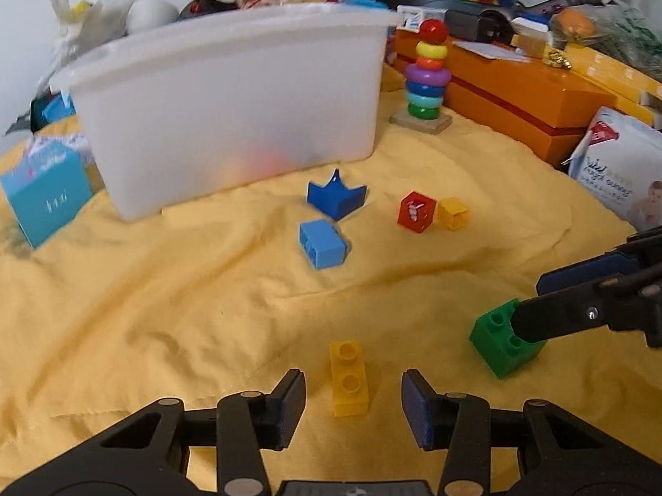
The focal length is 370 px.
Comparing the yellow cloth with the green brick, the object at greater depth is the yellow cloth.
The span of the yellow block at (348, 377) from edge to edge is 16 mm.
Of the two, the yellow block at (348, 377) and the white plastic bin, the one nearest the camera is the yellow block.
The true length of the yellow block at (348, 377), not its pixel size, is 36 mm.
